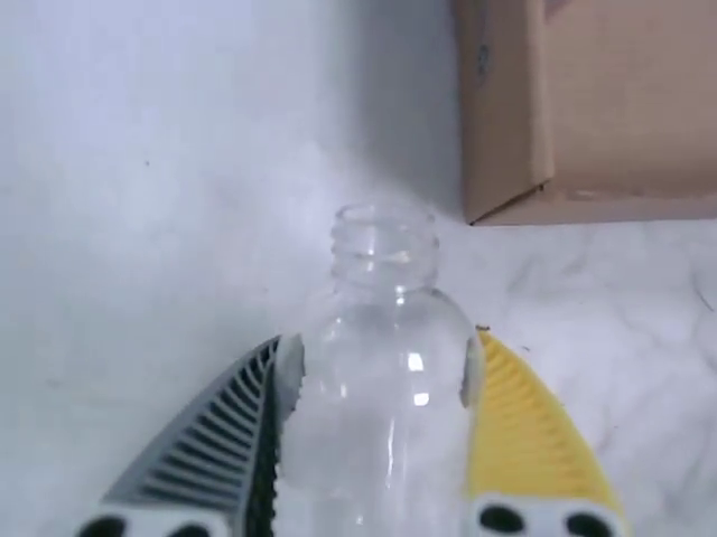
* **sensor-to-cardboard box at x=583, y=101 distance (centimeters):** 16.7
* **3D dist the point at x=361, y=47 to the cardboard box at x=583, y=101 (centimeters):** 7.5
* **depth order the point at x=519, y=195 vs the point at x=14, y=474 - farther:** point at x=14, y=474
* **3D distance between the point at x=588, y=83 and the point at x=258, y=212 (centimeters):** 11.7
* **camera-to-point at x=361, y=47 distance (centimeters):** 16.5
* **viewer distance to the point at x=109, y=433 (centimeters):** 14.5
